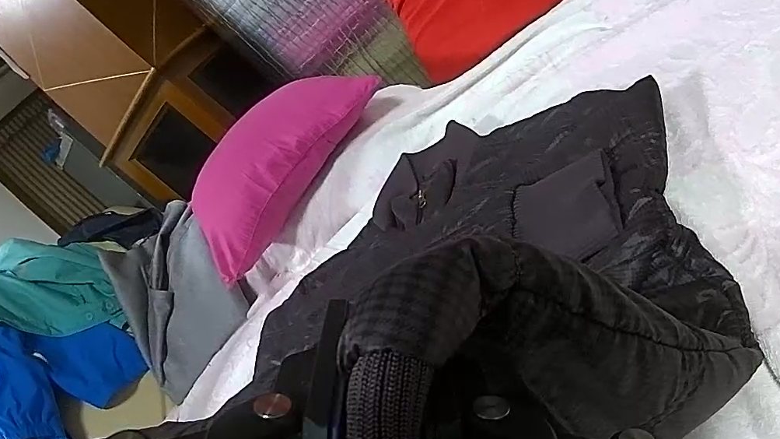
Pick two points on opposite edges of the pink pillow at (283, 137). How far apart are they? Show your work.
Real span ~ 34.0 cm
Edges: (209, 244), (326, 76)
Span in the image = sqrt((326 - 209)**2 + (244 - 76)**2) = 205 px
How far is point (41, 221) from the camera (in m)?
4.48
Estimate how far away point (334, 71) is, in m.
1.23
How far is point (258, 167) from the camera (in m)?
0.71
